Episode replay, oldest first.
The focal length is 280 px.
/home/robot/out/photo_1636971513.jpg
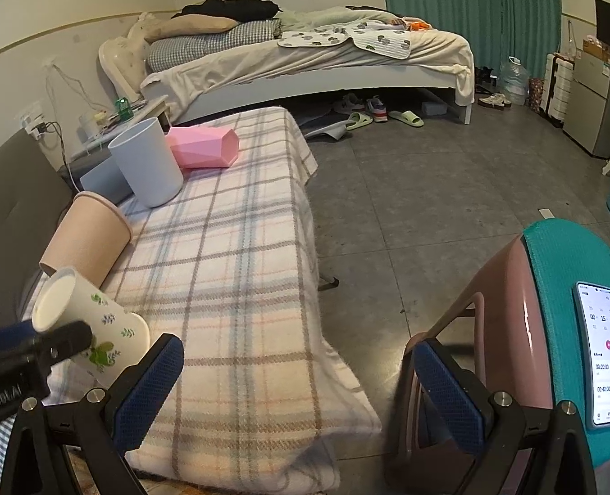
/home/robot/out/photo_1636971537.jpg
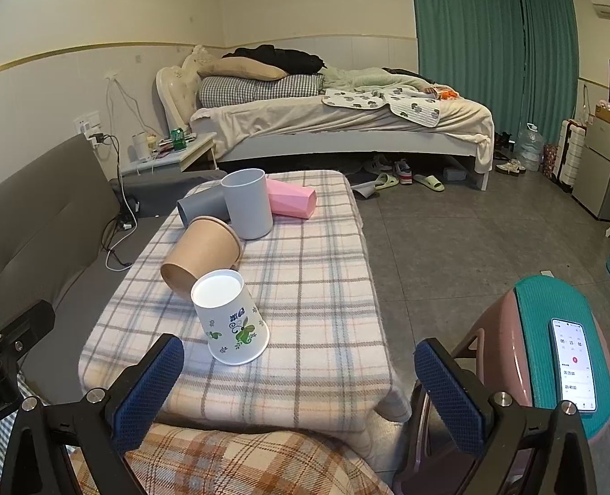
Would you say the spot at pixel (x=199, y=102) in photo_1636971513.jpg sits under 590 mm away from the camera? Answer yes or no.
no

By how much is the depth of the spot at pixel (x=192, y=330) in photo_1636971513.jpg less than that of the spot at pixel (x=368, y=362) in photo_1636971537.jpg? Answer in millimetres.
67 mm

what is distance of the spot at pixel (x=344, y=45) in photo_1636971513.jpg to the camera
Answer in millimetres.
1159 mm

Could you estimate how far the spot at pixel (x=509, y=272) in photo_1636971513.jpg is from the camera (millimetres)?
250 mm

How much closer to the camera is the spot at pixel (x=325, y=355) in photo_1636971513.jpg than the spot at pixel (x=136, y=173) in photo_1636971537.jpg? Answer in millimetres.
975 mm

